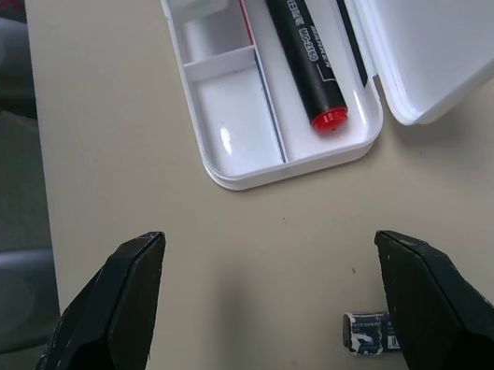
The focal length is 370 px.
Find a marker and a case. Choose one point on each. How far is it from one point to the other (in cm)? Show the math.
Marker: at (323, 100), depth ≈ 17.2 cm
Case: at (430, 51), depth ≈ 14.2 cm
Difference in the image plane ≈ 3.7 cm
Depth difference = 17.2 − 14.2 = 3.0 cm
Distance = √(difference in the image plane² + depth difference²) = √(3.7² + 3.0²) = 4.8 cm
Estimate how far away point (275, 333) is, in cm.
17.3
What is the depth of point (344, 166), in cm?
18.4
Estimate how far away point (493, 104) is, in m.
0.18
